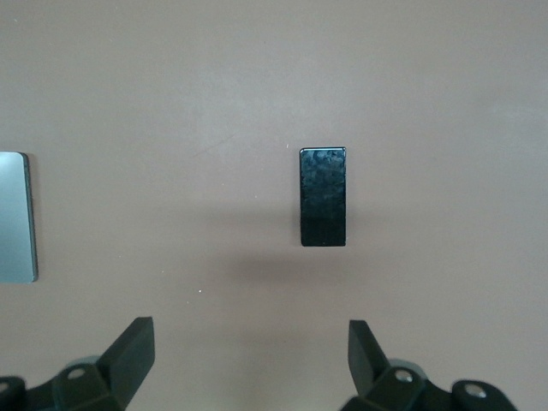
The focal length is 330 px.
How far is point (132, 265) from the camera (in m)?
0.538
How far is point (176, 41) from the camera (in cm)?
48.9
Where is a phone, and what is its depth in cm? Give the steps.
Location: (18, 246)
Edges: (18, 152), (18, 282)
Span in the image = 282 - 152 = 130 px
True span ~ 21.0 cm
Distance from the camera = focal length * true span / span in the image = 330 * 21.0 / 130 = 53.3 cm
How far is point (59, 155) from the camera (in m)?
0.512
